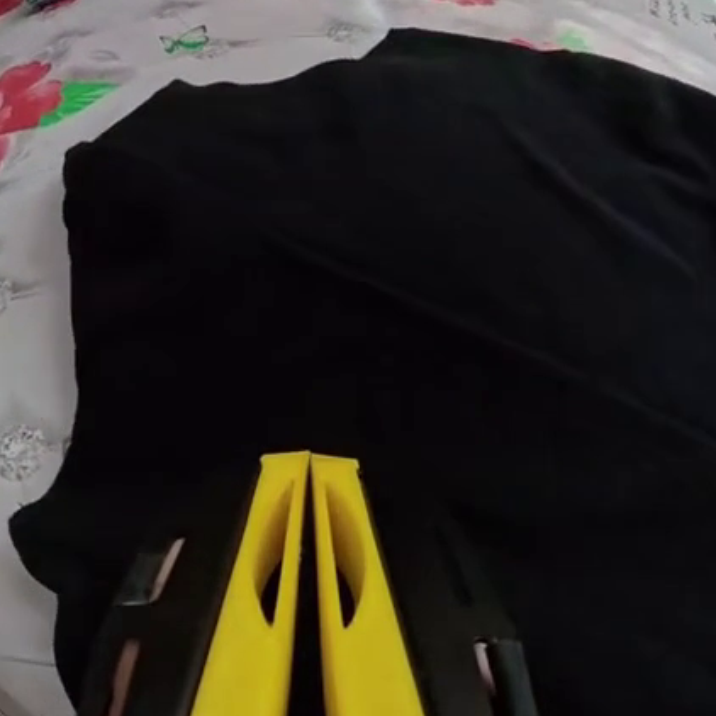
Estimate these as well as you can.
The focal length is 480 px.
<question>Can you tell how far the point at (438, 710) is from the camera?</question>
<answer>5.6 centimeters</answer>
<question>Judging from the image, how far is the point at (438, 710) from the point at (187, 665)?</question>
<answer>3.9 centimeters</answer>
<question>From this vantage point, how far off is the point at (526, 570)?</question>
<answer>18.1 centimeters</answer>
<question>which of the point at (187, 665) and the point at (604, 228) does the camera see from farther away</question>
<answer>the point at (604, 228)</answer>
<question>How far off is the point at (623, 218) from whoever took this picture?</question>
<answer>27.1 centimeters</answer>
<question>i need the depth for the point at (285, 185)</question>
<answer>26.6 centimeters</answer>
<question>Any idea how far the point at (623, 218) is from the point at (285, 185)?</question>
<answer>20.3 centimeters</answer>
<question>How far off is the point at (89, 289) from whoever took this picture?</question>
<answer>22.4 centimeters</answer>
